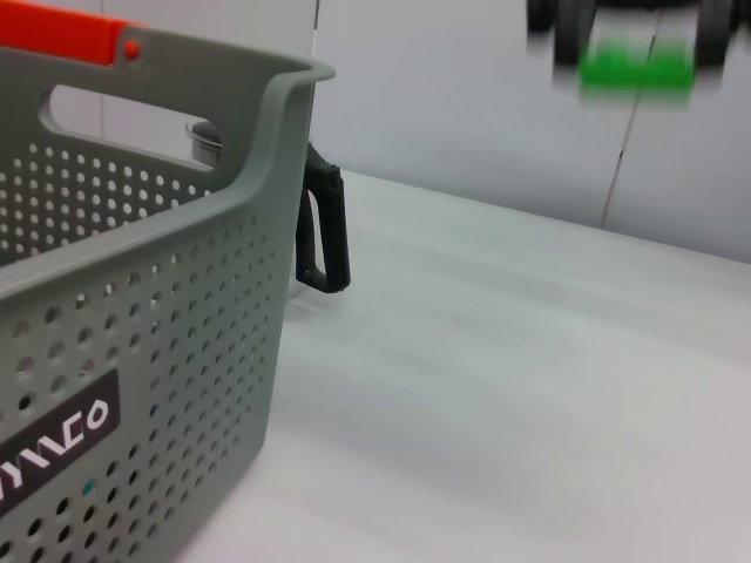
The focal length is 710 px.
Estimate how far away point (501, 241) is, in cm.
73.7
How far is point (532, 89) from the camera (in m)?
0.824
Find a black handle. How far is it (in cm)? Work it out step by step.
Pixel: (324, 182)
Opposite edges: (323, 160), (323, 291)
Span in the image = 291 − 160 = 131 px
Real span ≈ 9.4 cm
Depth = focal length × real span ÷ span in the image = 710 × 9.4 ÷ 131 = 50.9 cm
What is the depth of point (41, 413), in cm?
18.8
